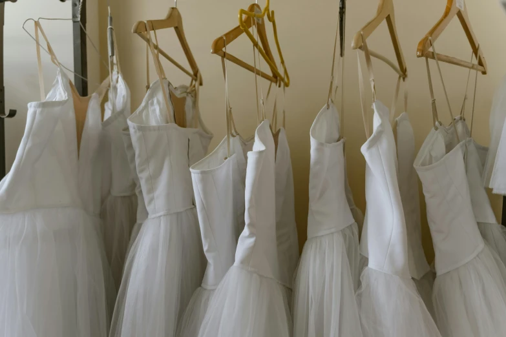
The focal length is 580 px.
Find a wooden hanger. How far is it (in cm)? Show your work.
Pixel: (179, 31)
Edges: (154, 20), (202, 83)
Span in the image = √((202 − 154)² + (83 − 20)²) = 79 px
Physical span ≈ 18.6 cm
Distance = focal length × physical span / span in the image = 580 × 18.6 / 79 = 136.6 cm
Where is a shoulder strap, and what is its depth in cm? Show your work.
Pixel: (159, 74)
Edges: (146, 22), (172, 122)
Span in the image = √((172 − 146)² + (122 − 22)²) = 103 px
Physical span ≈ 22.9 cm
Distance = focal length × physical span / span in the image = 580 × 22.9 / 103 = 129.0 cm
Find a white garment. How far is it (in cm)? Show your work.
Pixel: (120, 181)
Edges: (116, 73), (118, 288)
Span in the image = √((118 − 116)² + (288 − 73)²) = 215 px
Physical span ≈ 53.3 cm
Distance = focal length × physical span / span in the image = 580 × 53.3 / 215 = 143.8 cm
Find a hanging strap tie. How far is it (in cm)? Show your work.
Pixel: (444, 89)
Edges: (430, 37), (458, 142)
Span in the image = √((458 − 430)² + (142 − 37)²) = 109 px
Physical span ≈ 23.1 cm
Distance = focal length × physical span / span in the image = 580 × 23.1 / 109 = 122.9 cm
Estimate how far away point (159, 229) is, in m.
1.281
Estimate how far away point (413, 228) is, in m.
1.339
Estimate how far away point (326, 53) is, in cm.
160.2
